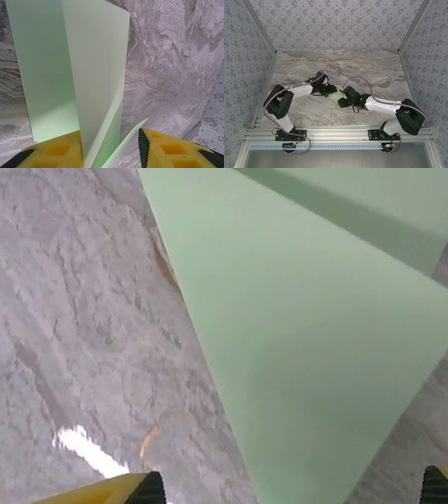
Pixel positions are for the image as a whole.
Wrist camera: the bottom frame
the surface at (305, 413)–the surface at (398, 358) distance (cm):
3
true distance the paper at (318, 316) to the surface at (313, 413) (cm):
3
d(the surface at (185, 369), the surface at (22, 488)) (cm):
7
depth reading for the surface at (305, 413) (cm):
14
